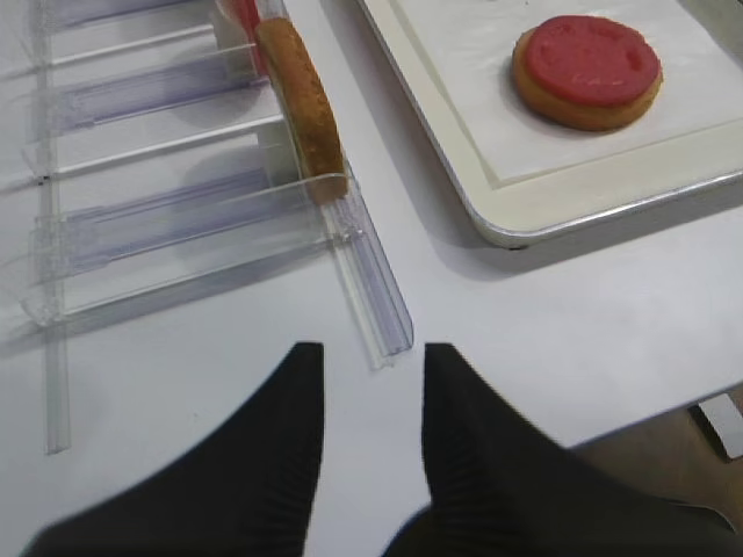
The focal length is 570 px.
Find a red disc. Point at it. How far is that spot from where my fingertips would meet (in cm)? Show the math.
Where the fingertips would meet: pixel (377, 383), depth ≈ 12.1 cm
Red disc: pixel (592, 60), depth ≈ 37.0 cm
Ahead = object depth - fingertip depth = 37.0 - 12.1 = 24.9 cm
Right of the fingertips ≈ 14.1 cm
Down from the fingertips ≈ -15.1 cm
Straight-line distance = √(ahead² + right² + down²) = √(24.9² + 14.1² + (-15.1)²) = 32.4 cm
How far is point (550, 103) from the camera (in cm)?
36.5
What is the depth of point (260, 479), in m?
0.068
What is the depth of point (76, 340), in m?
0.302
